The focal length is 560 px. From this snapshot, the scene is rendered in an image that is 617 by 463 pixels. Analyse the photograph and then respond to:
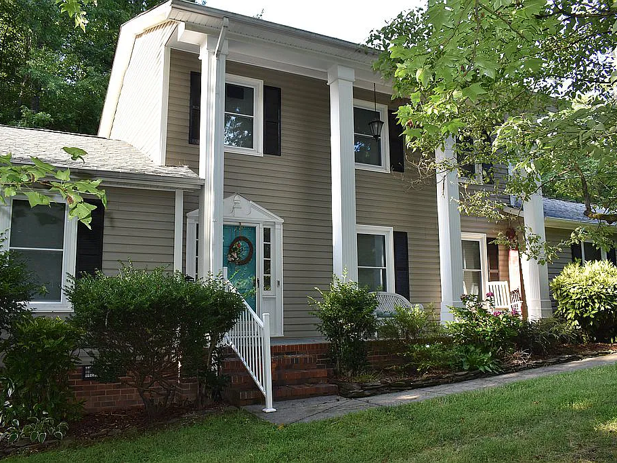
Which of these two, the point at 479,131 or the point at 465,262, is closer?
the point at 479,131

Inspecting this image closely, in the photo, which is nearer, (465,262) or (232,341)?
(232,341)

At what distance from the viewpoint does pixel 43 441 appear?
613 centimetres

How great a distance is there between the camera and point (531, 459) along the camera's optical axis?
14.9ft

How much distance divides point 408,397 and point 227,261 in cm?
399

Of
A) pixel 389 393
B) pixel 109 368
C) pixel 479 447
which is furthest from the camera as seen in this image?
pixel 389 393

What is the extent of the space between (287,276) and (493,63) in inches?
238

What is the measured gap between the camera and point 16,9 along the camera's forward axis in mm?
20473

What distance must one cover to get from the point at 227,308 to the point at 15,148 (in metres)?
4.46

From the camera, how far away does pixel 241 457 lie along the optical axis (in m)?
5.11

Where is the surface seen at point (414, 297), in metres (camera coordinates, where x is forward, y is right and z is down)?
(11.43, 2.15, 1.34)

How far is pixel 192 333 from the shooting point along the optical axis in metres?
6.51

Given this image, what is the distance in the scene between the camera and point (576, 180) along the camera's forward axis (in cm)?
1018

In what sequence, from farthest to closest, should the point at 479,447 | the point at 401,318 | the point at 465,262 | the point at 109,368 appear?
the point at 465,262 > the point at 401,318 > the point at 109,368 > the point at 479,447

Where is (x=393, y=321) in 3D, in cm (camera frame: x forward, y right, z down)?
(912, 139, 146)

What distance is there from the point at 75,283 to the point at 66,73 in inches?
618

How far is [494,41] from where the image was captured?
5.19 m

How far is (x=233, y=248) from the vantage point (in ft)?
31.9

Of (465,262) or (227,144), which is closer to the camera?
(227,144)

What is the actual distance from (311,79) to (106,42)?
14606 mm

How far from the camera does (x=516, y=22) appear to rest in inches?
197

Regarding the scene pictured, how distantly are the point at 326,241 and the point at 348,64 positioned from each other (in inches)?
129

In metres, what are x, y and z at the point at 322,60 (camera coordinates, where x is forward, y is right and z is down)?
(9.79, 0.25, -2.98)
